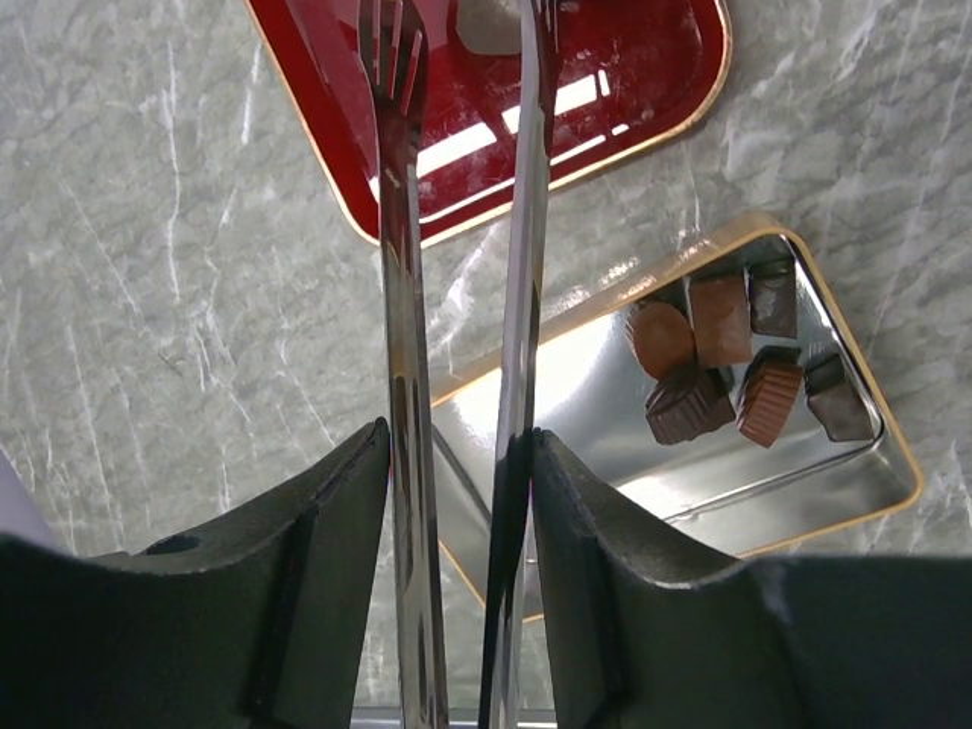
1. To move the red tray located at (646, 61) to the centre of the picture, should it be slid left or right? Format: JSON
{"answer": "left"}
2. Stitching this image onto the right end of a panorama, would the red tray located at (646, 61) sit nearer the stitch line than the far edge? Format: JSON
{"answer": "no"}
